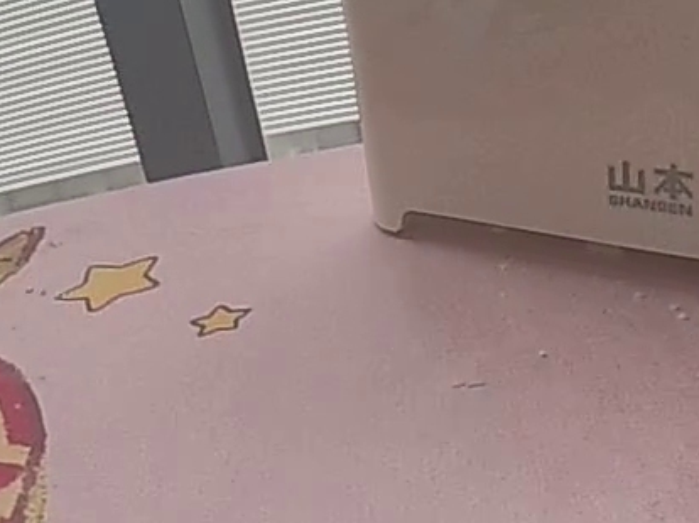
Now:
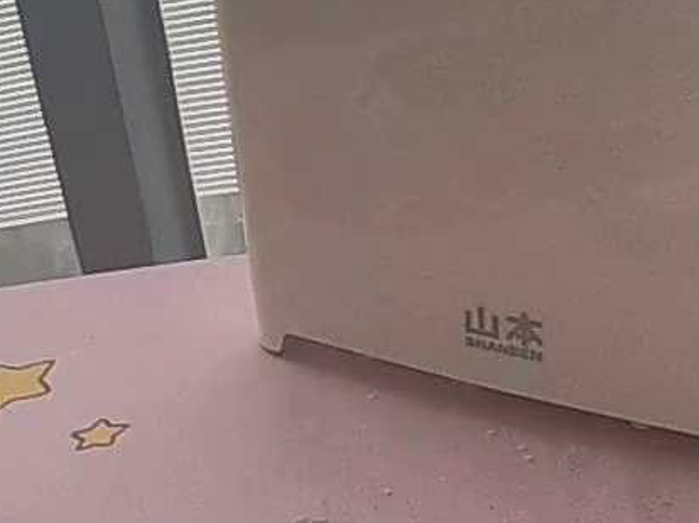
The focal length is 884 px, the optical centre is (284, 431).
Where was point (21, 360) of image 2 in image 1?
[120, 259]
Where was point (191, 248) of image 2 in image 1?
[260, 166]
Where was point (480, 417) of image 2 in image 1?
[623, 281]
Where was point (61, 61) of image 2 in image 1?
out of view
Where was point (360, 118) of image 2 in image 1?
out of view
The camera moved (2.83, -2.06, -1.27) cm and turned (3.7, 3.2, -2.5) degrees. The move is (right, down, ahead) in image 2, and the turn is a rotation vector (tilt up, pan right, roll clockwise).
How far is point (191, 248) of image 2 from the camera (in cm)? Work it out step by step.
Match in image 1: (260, 166)
Lens distortion: too large to triangulate
Depth by eye: about 76.0 cm
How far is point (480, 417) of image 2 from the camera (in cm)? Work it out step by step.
Match in image 1: (623, 281)
Lens distortion: too large to triangulate
Depth by eye: about 28.0 cm
